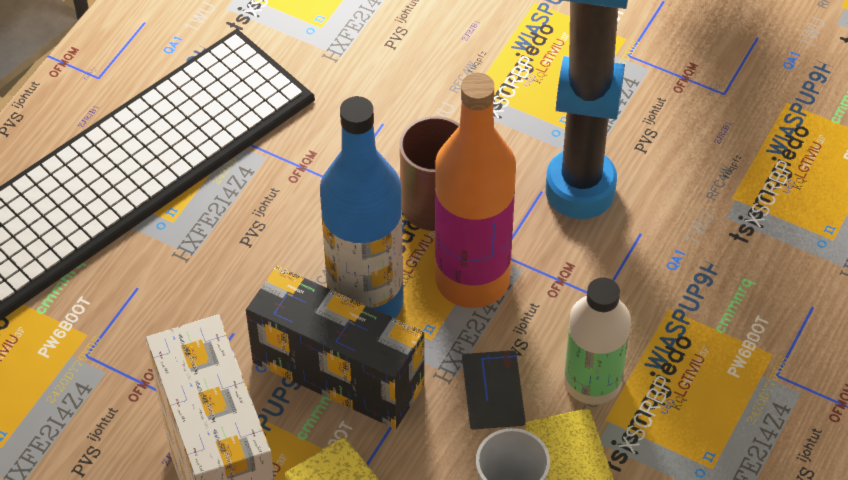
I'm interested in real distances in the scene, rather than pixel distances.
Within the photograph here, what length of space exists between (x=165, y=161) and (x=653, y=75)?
0.54 m

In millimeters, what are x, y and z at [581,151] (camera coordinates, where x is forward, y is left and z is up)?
(2039, -157, 88)

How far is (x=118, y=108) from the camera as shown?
2180 millimetres

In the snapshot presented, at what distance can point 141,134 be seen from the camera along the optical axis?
215.5 centimetres

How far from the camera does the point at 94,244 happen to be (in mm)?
2076

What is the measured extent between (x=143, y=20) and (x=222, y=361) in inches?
24.62

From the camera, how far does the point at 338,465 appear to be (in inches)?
75.14

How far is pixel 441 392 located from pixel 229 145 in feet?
1.21

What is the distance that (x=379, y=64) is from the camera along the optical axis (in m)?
2.23

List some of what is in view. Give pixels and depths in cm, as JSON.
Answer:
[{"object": "bottle", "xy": [597, 344], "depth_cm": 189.3}]

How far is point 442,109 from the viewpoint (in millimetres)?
2196

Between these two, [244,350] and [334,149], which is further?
[334,149]

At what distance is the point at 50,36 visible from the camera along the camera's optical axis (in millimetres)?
3084

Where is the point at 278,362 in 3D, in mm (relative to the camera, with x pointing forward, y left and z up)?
(1980, 141, -119)

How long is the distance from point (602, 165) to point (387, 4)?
35.8 cm

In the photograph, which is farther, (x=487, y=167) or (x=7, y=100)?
(x=7, y=100)

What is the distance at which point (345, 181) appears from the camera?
186.2cm
